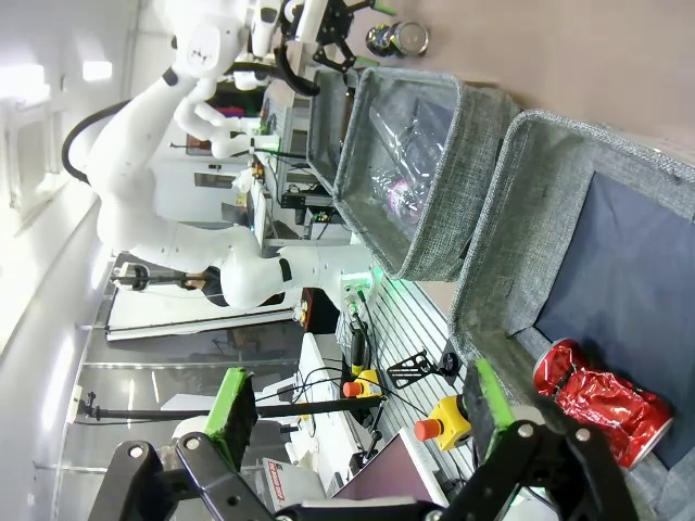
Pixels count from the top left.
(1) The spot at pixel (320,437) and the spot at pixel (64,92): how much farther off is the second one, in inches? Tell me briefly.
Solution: Something like 63.9 in.
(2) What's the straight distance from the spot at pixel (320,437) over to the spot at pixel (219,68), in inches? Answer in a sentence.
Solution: My estimate is 39.6 in.
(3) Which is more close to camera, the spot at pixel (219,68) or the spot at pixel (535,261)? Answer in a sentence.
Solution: The spot at pixel (535,261) is closest.
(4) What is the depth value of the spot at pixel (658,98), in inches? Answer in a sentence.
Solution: The depth is 8.8 in.
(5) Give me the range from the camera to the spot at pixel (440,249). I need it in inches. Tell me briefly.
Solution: Somewhere near 15.4 in.
